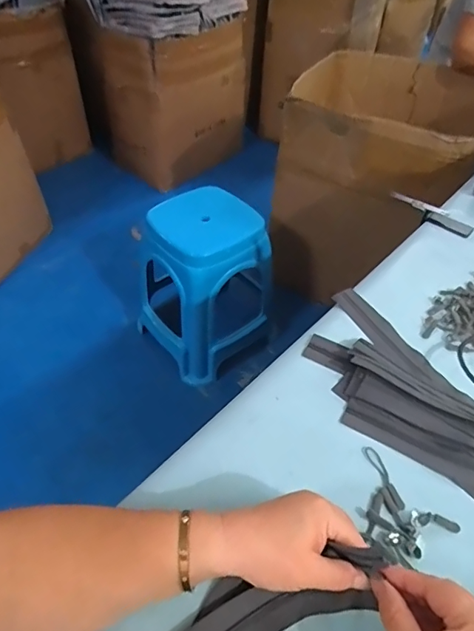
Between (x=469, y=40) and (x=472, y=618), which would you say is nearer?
(x=472, y=618)

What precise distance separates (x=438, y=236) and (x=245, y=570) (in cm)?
60.8

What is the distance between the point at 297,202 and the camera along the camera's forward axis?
1378 millimetres

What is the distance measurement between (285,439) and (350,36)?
2146 mm

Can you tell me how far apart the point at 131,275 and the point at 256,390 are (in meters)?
1.226

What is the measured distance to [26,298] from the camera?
1627mm

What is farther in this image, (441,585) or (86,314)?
(86,314)

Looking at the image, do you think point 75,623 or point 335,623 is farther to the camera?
point 335,623

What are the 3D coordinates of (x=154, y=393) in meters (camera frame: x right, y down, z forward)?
(-0.288, 0.269, 1.587)

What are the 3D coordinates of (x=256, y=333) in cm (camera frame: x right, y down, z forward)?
(5.9, 5.6, 142.9)

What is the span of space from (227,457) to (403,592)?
0.188 metres

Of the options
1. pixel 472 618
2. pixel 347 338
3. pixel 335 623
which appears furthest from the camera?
pixel 347 338

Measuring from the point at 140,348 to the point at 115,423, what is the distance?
28.2 centimetres

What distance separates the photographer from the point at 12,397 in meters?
1.580

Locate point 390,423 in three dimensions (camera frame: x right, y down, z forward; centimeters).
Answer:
(16.5, 11.7, 50.2)

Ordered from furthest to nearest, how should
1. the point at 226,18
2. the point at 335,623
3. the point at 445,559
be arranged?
the point at 226,18
the point at 445,559
the point at 335,623

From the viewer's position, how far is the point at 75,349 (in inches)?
62.80

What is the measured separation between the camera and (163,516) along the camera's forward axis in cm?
36.1

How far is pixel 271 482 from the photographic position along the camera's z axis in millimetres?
457

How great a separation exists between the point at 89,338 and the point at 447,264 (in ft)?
4.024

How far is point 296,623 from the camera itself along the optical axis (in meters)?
0.374

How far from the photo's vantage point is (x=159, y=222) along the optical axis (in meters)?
1.259

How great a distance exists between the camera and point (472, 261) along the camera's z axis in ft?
2.311
